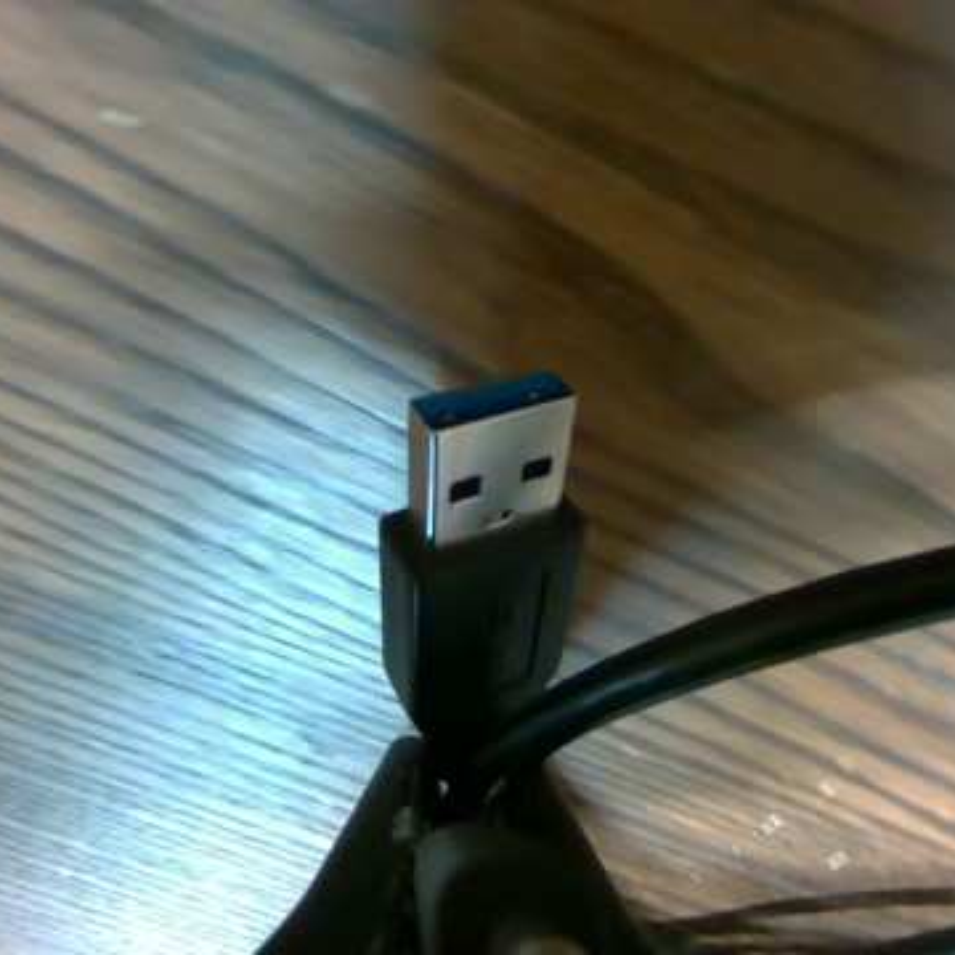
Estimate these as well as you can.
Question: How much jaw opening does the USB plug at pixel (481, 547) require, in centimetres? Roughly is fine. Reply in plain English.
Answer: Measured across, the USB plug at pixel (481, 547) comes to 2 centimetres.

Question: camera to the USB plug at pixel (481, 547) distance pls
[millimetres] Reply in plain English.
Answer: The USB plug at pixel (481, 547) lies at roughly 79 millimetres from the camera.

